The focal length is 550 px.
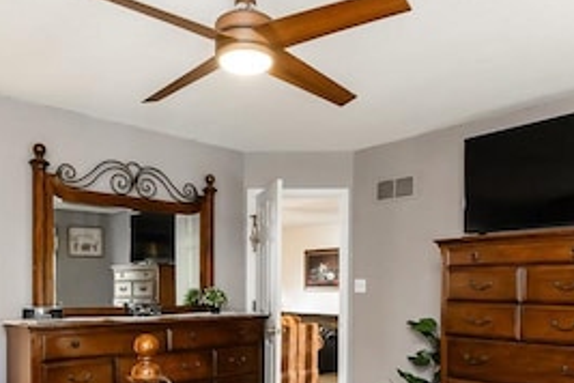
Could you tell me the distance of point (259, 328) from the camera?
13.8 feet

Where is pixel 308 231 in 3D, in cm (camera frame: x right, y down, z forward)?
(36, 79, 975)

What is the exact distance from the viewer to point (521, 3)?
2.58m

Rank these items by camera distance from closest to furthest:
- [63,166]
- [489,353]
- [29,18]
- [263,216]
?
[29,18] → [489,353] → [63,166] → [263,216]

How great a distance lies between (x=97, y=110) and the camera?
4.00 meters

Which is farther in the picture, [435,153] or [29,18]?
[435,153]

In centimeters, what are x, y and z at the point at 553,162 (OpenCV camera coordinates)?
(164, -14, 353)

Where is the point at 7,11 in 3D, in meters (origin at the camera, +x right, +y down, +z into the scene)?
(-1.27, -0.77, 2.62)

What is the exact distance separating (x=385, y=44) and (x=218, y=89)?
3.67ft

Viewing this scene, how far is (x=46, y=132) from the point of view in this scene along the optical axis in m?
3.88

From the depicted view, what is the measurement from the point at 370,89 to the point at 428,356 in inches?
81.4

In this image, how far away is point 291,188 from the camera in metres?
5.05

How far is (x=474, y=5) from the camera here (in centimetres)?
258

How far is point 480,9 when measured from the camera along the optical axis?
2.63 m

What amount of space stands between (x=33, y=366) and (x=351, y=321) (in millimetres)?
2755

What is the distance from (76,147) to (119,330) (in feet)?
4.59

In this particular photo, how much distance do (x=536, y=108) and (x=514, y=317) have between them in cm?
151

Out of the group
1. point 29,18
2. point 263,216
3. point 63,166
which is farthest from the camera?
point 263,216

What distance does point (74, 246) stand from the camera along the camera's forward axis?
154 inches

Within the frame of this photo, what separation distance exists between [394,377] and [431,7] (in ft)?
9.91

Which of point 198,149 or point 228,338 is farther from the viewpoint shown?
point 198,149

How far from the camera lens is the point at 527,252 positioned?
10.3 feet

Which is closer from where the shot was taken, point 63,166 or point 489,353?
point 489,353
